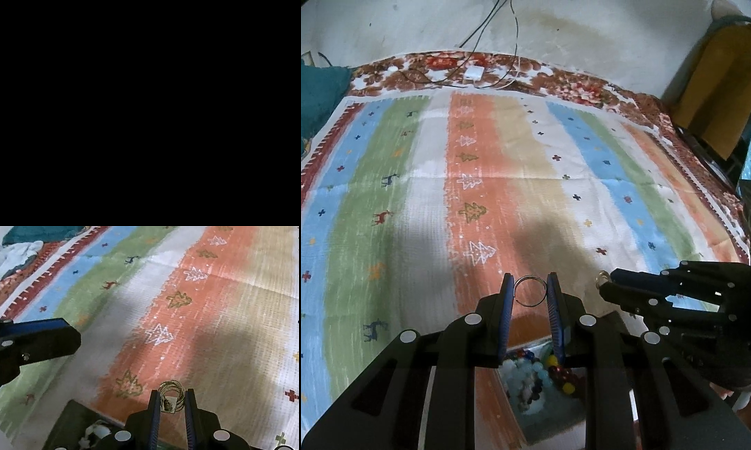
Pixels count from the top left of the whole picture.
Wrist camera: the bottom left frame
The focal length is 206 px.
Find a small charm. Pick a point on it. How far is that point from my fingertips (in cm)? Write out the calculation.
Where the fingertips would meet: at (176, 405), depth ≈ 12.9 cm
Small charm: at (172, 393), depth ≈ 12.5 cm
Forward = object depth - fingertip depth = 12.5 - 12.9 = -0.4 cm
Right of the fingertips ≈ -0.3 cm
Down from the fingertips ≈ -0.9 cm
Total distance = √(forward² + right² + down²) = √((-0.4)² + (-0.3)² + (-0.9)²) = 1.0 cm
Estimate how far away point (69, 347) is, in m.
0.117
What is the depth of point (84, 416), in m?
0.173
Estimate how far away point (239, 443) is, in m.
0.073
